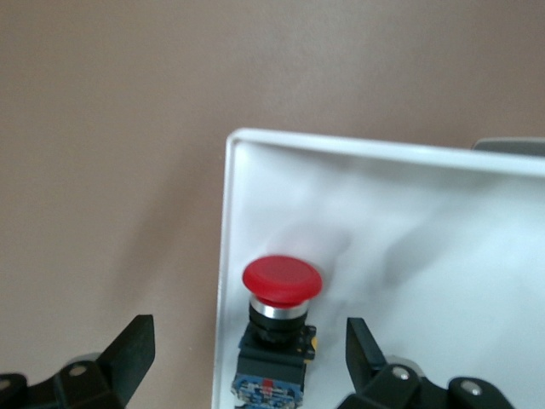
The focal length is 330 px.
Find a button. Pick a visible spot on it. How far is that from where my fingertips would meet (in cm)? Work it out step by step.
Where the fingertips would meet: at (253, 325), depth ≈ 16.4 cm
Button: at (281, 279), depth ≈ 15.8 cm
Forward = object depth - fingertip depth = 15.8 - 16.4 = -0.6 cm
Right of the fingertips ≈ 1.4 cm
Down from the fingertips ≈ -2.4 cm
Distance = √(forward² + right² + down²) = √((-0.6)² + 1.4² + (-2.4)²) = 2.8 cm
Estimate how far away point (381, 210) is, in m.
0.159
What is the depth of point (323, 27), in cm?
27.9
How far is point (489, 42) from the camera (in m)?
0.266
